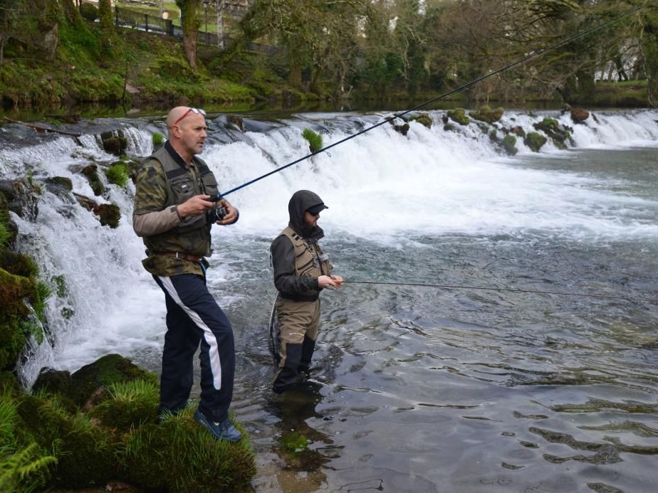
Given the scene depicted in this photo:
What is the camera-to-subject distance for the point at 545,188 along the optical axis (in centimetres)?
1572

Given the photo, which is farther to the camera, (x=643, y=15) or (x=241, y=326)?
(x=643, y=15)

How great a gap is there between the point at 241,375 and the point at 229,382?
6.37ft

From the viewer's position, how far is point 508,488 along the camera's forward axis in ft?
13.3

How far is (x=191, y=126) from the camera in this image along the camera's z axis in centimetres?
379

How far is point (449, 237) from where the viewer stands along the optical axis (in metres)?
11.0

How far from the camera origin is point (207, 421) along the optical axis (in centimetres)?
387

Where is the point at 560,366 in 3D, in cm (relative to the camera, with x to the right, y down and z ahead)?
(199, 102, 591)

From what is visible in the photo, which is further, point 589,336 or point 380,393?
point 589,336

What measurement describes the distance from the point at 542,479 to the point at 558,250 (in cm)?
645

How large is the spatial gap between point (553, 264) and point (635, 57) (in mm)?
36453

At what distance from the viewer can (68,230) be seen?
25.3ft

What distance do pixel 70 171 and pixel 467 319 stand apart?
571 centimetres

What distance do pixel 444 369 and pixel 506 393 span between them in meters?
0.65

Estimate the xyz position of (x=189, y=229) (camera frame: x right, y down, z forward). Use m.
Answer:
(-0.76, -0.09, 3.78)

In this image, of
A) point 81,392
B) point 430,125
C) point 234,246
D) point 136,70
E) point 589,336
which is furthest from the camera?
point 136,70

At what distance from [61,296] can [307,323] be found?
113 inches

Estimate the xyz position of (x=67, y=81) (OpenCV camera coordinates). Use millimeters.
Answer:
(-8117, -5126, 21602)

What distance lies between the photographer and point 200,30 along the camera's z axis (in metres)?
43.3

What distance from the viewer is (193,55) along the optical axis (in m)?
30.6

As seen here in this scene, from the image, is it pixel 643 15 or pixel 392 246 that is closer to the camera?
pixel 392 246

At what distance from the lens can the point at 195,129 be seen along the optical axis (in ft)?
12.5

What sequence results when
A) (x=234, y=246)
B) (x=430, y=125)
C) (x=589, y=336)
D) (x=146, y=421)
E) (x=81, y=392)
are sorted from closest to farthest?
(x=146, y=421)
(x=81, y=392)
(x=589, y=336)
(x=234, y=246)
(x=430, y=125)
